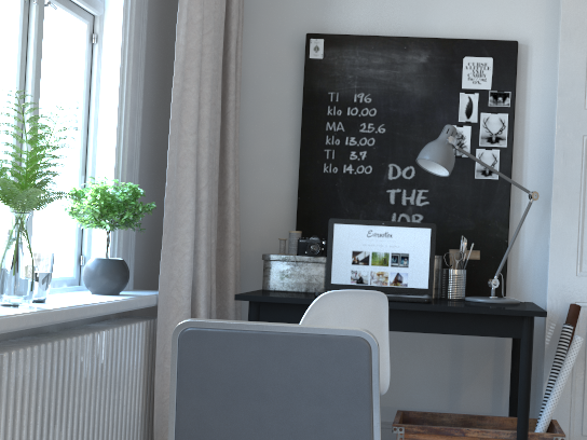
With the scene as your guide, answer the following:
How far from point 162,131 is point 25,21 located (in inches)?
44.0

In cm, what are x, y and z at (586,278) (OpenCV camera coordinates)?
(125, 25, 400)

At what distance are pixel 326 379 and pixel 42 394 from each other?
1.08 metres

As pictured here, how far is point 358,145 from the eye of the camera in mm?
4278

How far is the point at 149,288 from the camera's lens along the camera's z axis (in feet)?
13.3

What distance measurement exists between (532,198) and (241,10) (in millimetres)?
1528

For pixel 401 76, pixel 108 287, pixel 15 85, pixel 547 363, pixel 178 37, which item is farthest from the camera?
pixel 401 76

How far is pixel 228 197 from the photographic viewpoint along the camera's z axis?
4092 mm

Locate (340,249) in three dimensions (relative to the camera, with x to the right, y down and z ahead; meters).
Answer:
(0.19, 0.12, 3.95)

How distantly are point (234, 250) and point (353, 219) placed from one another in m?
0.53

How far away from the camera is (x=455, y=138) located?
13.8 feet

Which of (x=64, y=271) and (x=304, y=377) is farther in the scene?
(x=64, y=271)

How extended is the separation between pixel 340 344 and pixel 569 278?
7.71 feet

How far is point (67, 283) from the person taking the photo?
3461 millimetres

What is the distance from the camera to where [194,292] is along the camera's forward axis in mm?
3709

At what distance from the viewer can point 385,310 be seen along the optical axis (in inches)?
122

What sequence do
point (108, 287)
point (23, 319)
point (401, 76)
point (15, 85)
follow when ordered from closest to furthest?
point (23, 319)
point (15, 85)
point (108, 287)
point (401, 76)

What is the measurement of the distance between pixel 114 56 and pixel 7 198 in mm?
1086

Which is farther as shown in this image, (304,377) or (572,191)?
(572,191)

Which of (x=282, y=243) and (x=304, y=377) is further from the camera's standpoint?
(x=282, y=243)

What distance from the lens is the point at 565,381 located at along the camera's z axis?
3.74 m

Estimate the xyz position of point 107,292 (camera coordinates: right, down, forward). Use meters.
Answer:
(-0.63, 0.25, 3.33)

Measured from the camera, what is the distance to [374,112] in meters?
4.27
